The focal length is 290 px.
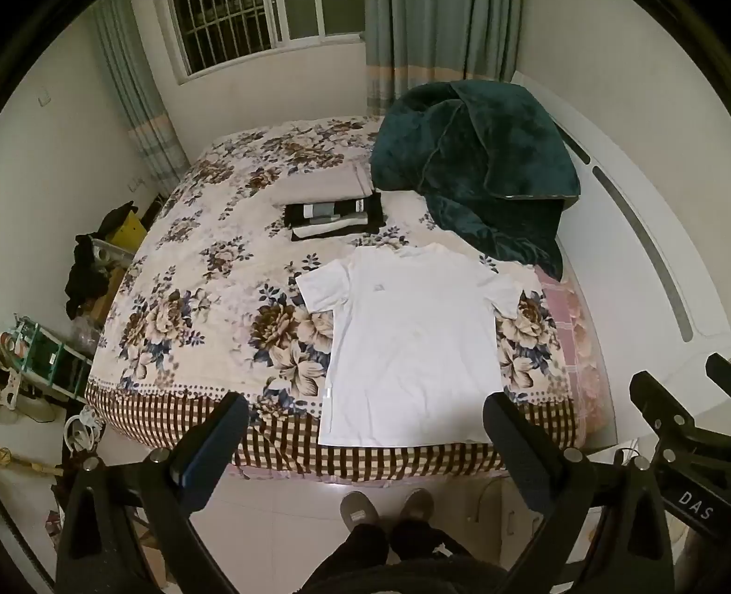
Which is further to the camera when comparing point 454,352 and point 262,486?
point 262,486

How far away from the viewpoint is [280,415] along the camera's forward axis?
605mm

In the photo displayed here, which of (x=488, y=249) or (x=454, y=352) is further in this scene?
(x=488, y=249)

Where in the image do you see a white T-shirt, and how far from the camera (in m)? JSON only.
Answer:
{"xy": [412, 338], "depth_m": 0.697}

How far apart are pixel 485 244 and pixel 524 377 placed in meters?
0.437

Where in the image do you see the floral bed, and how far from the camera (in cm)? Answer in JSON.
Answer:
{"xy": [186, 292], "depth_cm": 80.6}

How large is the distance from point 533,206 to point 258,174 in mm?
1154

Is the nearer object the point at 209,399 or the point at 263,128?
the point at 209,399

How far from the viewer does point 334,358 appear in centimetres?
67.9

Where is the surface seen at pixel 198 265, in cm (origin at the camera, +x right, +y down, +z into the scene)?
(-58.1, -11.4, 86.6)

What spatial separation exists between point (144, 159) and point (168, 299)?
1705 millimetres

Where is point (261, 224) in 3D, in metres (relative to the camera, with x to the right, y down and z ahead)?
(-0.377, -0.266, 0.959)

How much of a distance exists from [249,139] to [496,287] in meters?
1.492

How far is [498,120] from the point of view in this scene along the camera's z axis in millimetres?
785

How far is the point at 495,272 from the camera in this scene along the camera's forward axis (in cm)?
81.6

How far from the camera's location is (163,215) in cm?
108.6

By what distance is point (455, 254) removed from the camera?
0.855 meters

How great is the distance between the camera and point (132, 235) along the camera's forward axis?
136.7 cm

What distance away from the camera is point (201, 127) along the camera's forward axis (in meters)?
1.533
